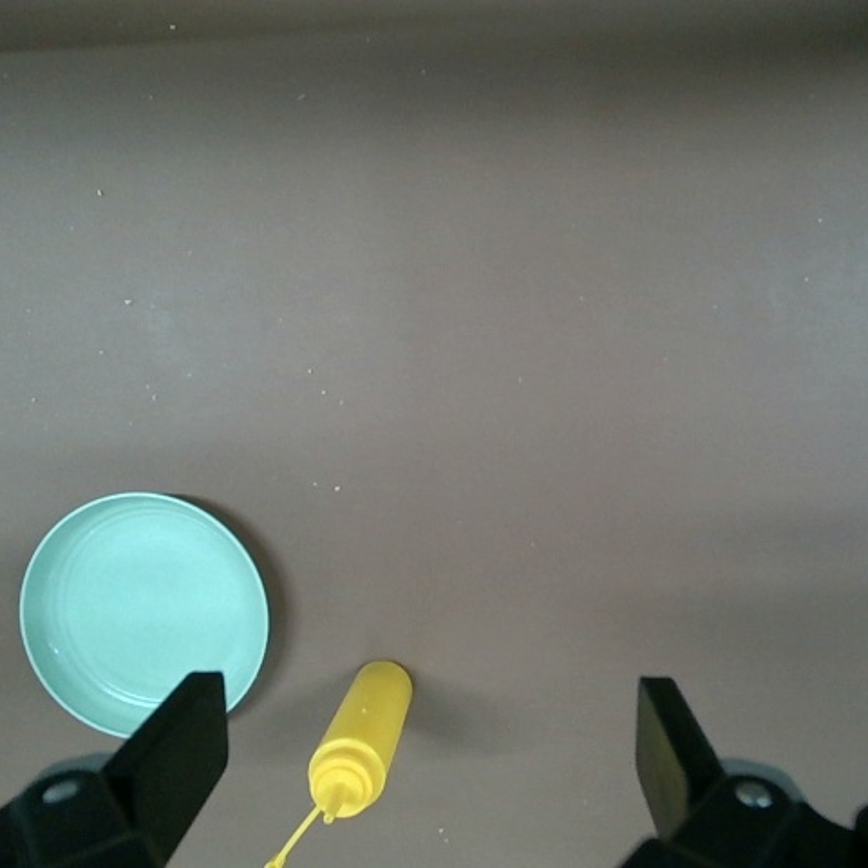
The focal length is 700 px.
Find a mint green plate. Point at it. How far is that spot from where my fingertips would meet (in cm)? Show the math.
Where the fingertips would meet: at (439, 691), depth ≈ 16.4 cm
Mint green plate: at (141, 597), depth ≈ 56.4 cm
Ahead = object depth - fingertip depth = 56.4 - 16.4 = 40.0 cm
Right of the fingertips ≈ -26.8 cm
Down from the fingertips ≈ 7.0 cm
Total distance = √(ahead² + right² + down²) = √(40.0² + (-26.8)² + 7.0²) = 48.7 cm
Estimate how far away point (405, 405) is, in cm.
55.1
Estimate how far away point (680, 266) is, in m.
0.536
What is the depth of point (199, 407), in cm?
55.8
